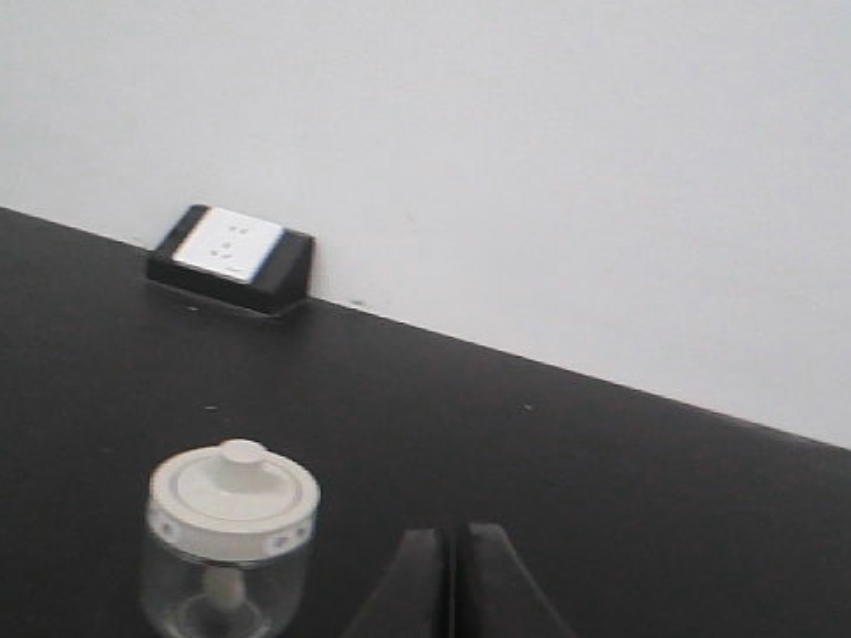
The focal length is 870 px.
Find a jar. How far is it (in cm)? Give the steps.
Position in the image: (231, 506)
Edge pixels: (144, 535), (307, 558)
Size in the image = √((307 − 144)² + (558 − 535)²) = 165 px
Real size ≈ 7.8 cm
Distance = focal length × real size ÷ size in the image = 870 × 7.8 ÷ 165 = 41.1 cm
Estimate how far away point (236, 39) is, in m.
0.898
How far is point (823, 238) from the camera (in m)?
0.804
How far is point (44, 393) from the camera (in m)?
0.657
